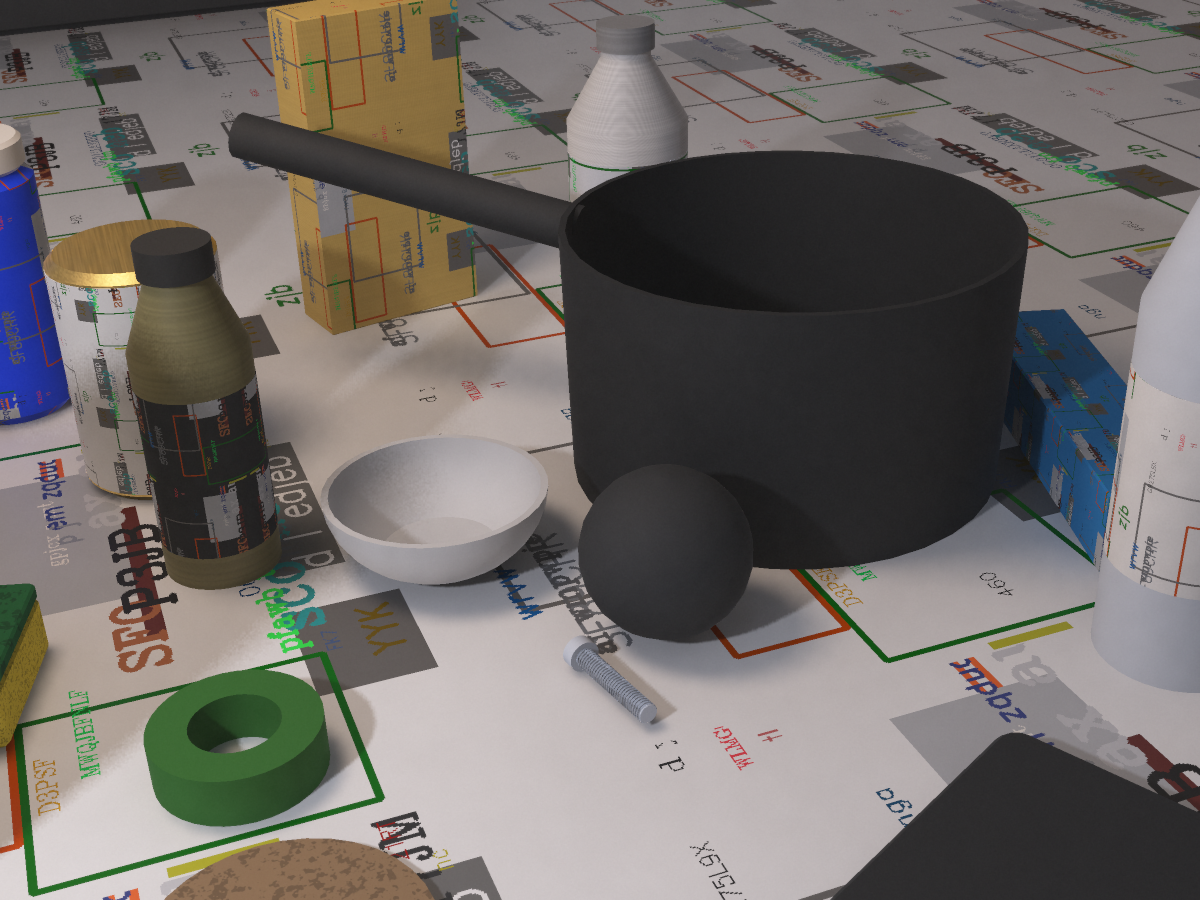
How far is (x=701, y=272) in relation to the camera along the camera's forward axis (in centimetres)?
77.7

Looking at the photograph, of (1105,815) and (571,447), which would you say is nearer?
(1105,815)

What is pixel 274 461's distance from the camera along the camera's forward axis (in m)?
0.734

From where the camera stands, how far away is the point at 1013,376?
727 mm

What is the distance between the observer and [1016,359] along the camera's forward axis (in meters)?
0.725

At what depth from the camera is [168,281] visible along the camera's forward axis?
1.913ft

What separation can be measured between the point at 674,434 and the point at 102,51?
40.02 inches

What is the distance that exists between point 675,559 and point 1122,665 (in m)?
0.170

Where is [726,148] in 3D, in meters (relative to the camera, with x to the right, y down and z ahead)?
(0.092, -0.220, 1.133)

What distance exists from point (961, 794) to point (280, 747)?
0.224 m

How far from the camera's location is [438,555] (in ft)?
1.977

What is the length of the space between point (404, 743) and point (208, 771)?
7.1cm

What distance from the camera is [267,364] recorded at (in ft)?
2.719

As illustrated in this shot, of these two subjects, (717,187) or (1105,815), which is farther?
(717,187)

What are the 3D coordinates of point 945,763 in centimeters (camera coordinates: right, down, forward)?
(11.8, 10.7, 53.1)

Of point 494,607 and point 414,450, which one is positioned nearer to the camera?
point 494,607

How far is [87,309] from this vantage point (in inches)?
25.87
